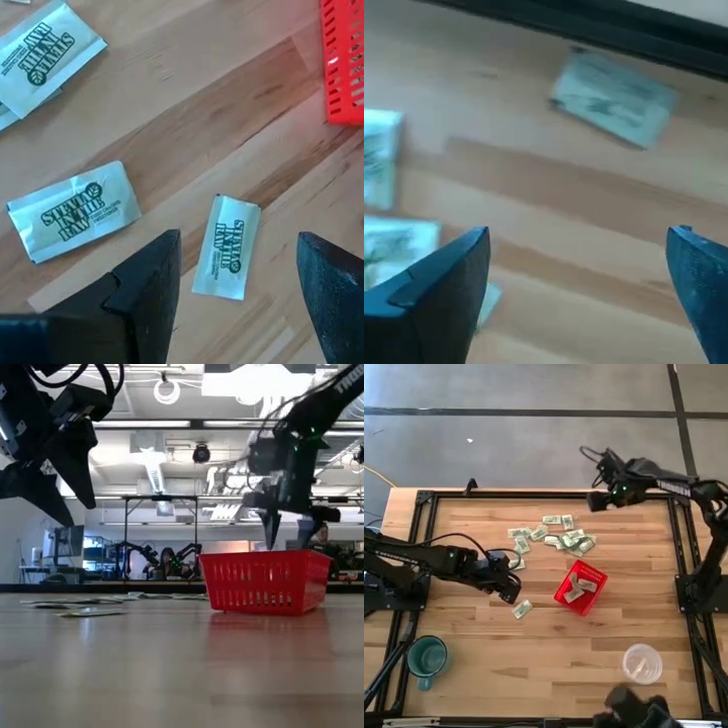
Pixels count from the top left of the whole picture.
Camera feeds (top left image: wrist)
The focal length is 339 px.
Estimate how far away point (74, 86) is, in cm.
18.4
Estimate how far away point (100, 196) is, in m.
0.187
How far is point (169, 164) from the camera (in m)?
0.204
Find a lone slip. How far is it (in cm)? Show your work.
Location: (227, 247)
Endpoints: (217, 297), (237, 198)
Size in pixels = √((237 − 217)² + (297 − 198)²) = 101 px
Real size ≈ 6.4 cm
Distance from the camera = focal length × real size / size in pixels = 339 × 6.4 / 101 = 21.5 cm
